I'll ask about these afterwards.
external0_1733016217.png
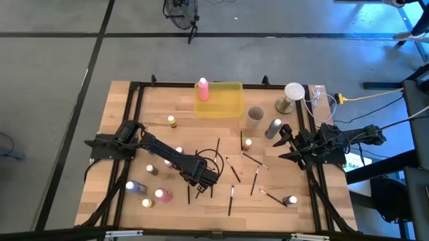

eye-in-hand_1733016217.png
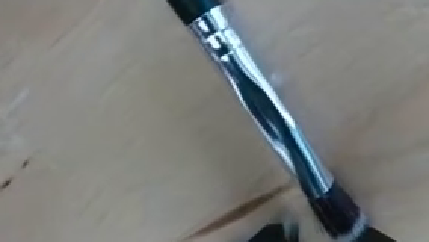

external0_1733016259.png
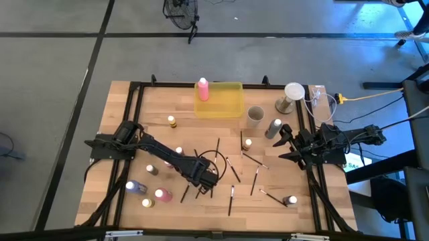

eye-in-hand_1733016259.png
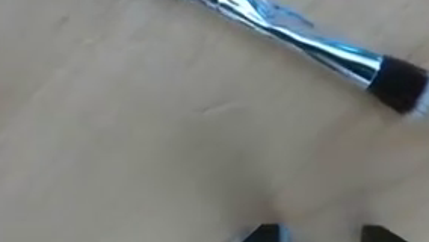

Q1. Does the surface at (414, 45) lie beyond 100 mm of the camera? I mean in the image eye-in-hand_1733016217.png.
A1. no

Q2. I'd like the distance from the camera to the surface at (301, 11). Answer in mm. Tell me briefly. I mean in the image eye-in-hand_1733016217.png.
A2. Looks like 86 mm.

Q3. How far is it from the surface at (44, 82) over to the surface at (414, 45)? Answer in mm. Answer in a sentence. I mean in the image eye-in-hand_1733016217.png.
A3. It's about 70 mm.

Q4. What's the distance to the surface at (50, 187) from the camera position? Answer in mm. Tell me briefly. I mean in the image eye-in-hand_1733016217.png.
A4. Roughly 108 mm.

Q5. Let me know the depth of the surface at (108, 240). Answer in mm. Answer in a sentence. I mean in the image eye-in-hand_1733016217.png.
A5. Its depth is about 110 mm.

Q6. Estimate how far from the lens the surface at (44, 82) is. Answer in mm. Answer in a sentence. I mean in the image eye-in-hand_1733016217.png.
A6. That's 100 mm.

